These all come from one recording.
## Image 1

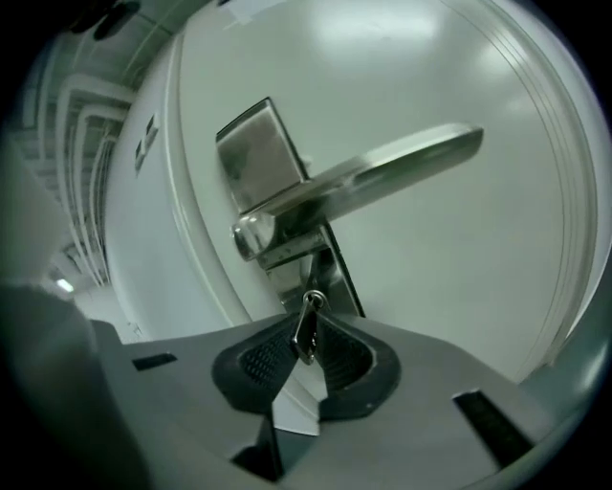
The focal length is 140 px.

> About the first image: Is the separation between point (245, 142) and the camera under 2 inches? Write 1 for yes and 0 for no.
0
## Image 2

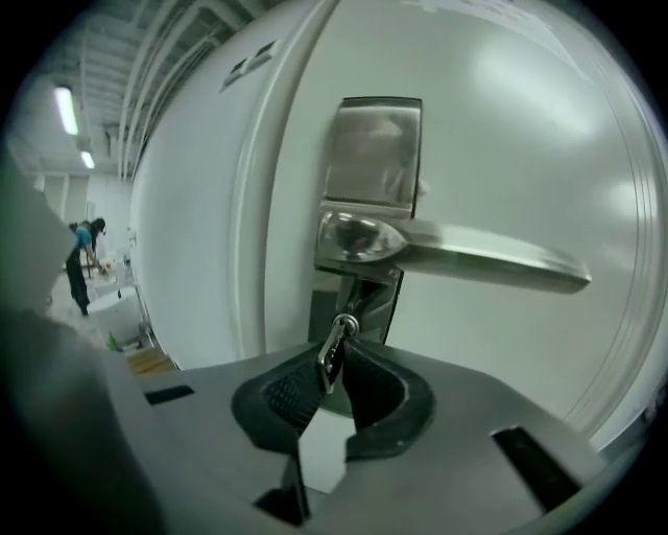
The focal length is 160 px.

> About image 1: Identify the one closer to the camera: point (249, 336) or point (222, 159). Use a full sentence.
Of point (222, 159) and point (249, 336), the one nearer the lens is point (249, 336).
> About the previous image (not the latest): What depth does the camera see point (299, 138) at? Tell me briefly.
The camera depth at point (299, 138) is 4.5 inches.
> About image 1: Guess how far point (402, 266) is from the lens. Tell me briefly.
In camera coordinates, point (402, 266) has a depth of 4.5 inches.
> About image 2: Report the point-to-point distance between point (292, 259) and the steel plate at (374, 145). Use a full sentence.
Measured in 3D, the distance from point (292, 259) to the steel plate at (374, 145) is 4.8 inches.
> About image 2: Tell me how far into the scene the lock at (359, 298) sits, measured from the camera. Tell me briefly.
The camera depth at the lock at (359, 298) is 4.9 inches.
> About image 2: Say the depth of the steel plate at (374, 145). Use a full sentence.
The steel plate at (374, 145) is at a depth of 4.1 inches.
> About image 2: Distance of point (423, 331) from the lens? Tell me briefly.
Measured from the camera, point (423, 331) is 4.7 inches away.
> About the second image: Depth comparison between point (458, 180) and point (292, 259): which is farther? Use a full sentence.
Comparing point (458, 180) with point (292, 259), the object at greater depth is point (292, 259).
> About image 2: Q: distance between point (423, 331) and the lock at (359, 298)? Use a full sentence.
A string stretched from point (423, 331) to the lock at (359, 298) would measure 2.5 inches.
